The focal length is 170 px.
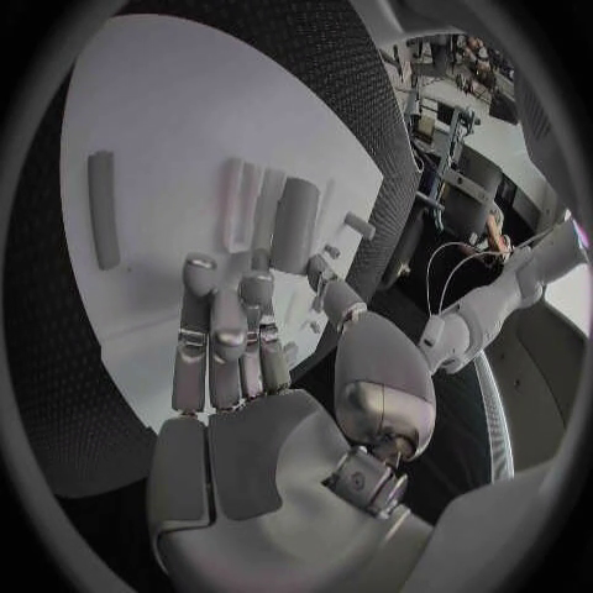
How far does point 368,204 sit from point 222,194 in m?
0.25

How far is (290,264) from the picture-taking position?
0.413 ft

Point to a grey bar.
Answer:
(103, 210)

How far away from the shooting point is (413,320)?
1.84m

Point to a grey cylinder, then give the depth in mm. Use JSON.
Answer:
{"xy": [295, 225], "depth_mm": 118}

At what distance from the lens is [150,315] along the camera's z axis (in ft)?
0.33

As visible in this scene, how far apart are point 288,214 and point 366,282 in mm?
460

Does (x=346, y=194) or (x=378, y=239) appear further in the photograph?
(x=378, y=239)

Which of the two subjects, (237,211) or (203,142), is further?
(237,211)

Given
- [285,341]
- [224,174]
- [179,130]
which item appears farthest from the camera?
[285,341]

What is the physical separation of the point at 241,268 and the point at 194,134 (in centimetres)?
9.7

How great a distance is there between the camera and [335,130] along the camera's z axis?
13.4 centimetres

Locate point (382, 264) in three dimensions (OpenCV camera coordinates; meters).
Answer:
(0.345, -0.091, 0.572)

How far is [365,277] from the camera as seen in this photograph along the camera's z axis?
0.47 metres

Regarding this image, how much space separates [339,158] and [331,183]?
25 mm

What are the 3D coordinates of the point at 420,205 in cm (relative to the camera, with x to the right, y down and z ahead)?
(102.4, -56.9, 100.8)

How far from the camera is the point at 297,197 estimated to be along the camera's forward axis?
11.3cm

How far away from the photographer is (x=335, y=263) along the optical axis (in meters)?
0.26

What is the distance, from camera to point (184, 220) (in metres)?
0.09
